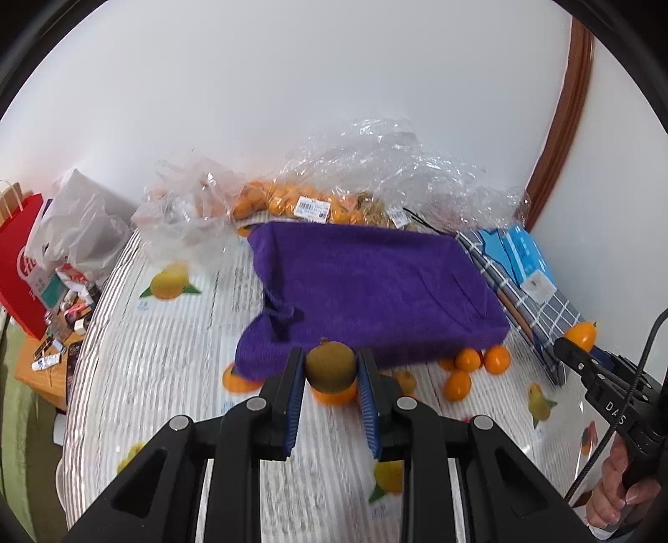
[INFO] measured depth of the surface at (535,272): 13.9 in.
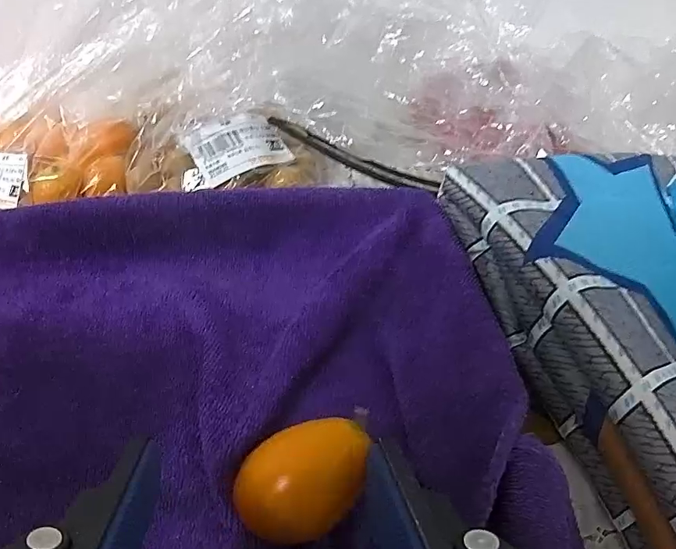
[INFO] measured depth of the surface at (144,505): 3.5 in.
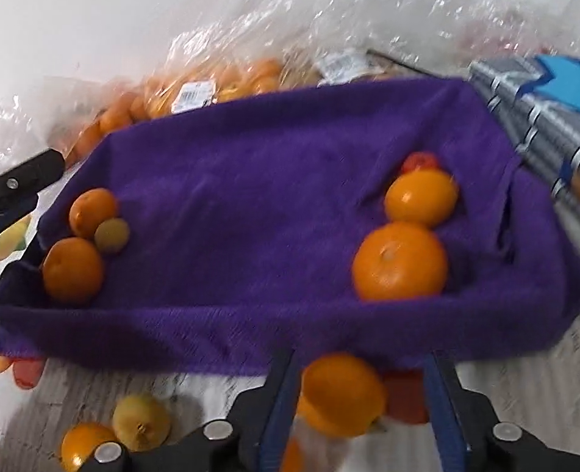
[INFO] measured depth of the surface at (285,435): 3.3 in.
